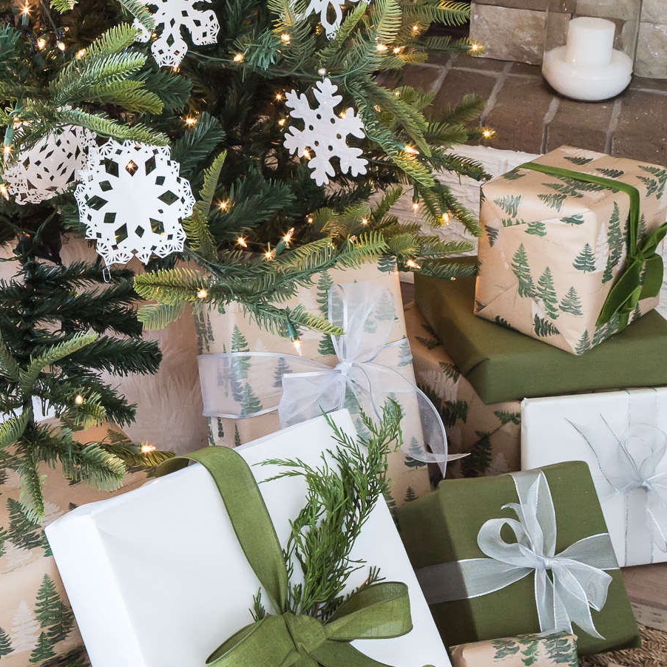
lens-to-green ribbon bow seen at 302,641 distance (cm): 165
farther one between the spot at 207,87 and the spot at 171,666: spot at 207,87
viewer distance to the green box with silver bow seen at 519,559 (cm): 185
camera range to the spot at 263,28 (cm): 201
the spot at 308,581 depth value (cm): 169
